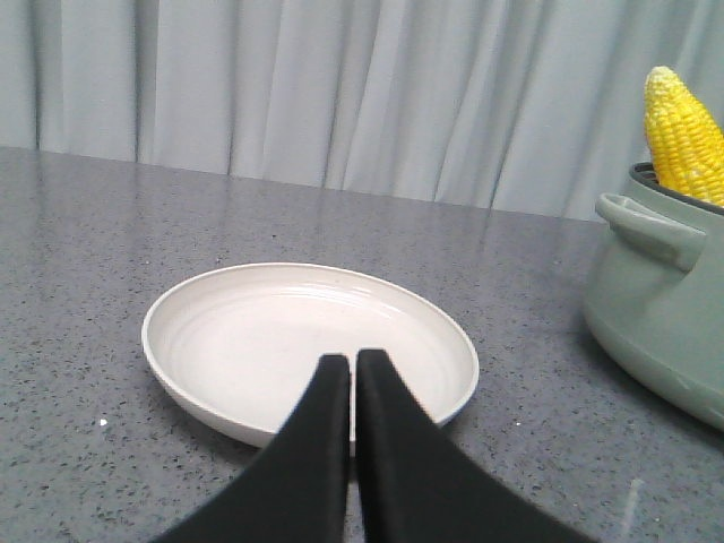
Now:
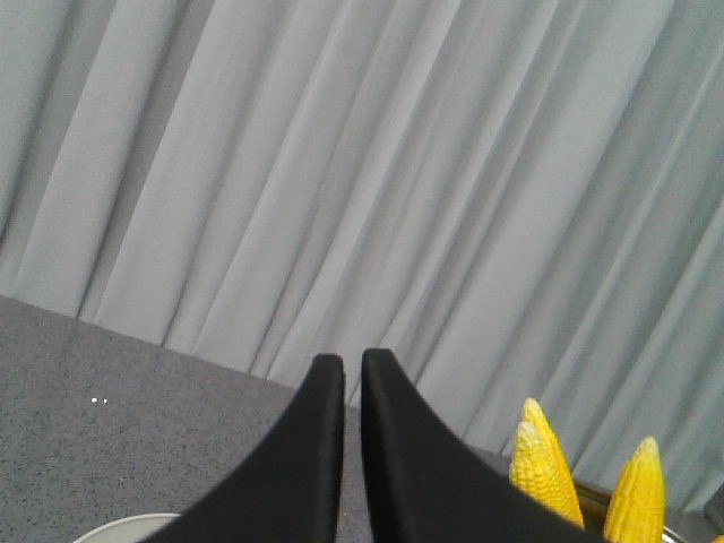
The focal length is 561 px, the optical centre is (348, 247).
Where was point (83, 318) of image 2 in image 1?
[142, 161]
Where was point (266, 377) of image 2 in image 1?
[341, 188]
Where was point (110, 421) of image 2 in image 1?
[193, 224]
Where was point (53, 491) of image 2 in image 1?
[151, 271]
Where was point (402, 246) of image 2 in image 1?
[458, 1]
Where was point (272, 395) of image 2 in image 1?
[352, 198]
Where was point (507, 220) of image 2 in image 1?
out of view
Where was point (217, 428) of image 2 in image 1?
[304, 223]
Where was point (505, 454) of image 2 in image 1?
[613, 218]
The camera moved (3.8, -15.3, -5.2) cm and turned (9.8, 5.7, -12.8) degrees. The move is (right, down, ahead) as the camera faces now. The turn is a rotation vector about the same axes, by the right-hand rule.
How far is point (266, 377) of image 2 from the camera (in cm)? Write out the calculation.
In image 1: (341, 188)
Lens distortion: small
Corrected for the turn = (341, 188) rotated by (-9.8, -5.7, 12.8) degrees = (288, 277)
Parallax in y = 277 - 377 = -100 px
Pixels from centre = 277 - 247 = 30 px
Depth = (focal length * move down - pixels from centre * move ahead) / parallax = (561 * (-15.3) - 30 * (-5.2)) / (-100) = (-8583.3 - (-156)) / (-100) = -8427.3 / (-100) = 84.3 cm
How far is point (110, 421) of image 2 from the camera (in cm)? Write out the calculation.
In image 1: (193, 224)
Lens distortion: small
Corrected for the turn = (193, 224) rotated by (-9.8, -5.7, 12.8) degrees = (129, 279)
Parallax in y = 279 - 421 = -142 px
Pixels from centre = 279 - 247 = 32 px
Depth = (focal length * move down - pixels from centre * move ahead) / parallax = (561 * (-15.3) - 32 * (-5.2)) / (-142) = (-8583.3 - (-166.4)) / (-142) = -8416.9 / (-142) = 59.3 cm
